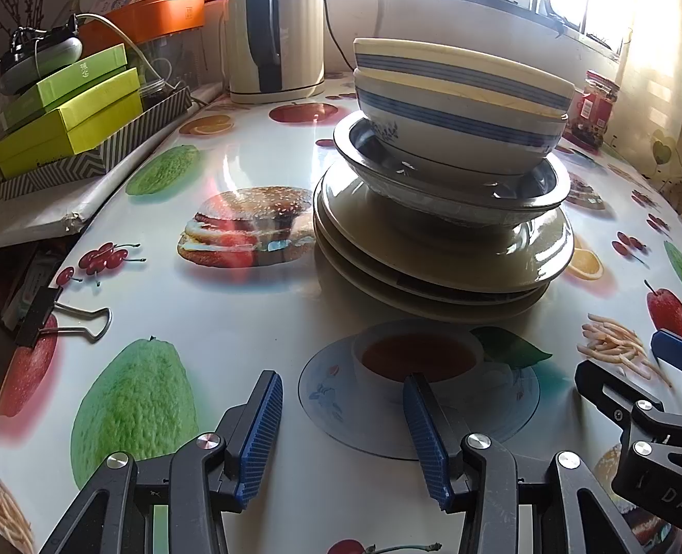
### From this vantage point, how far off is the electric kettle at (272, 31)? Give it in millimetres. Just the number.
272

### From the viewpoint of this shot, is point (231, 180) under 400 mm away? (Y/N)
Y

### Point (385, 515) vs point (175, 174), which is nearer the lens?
point (385, 515)

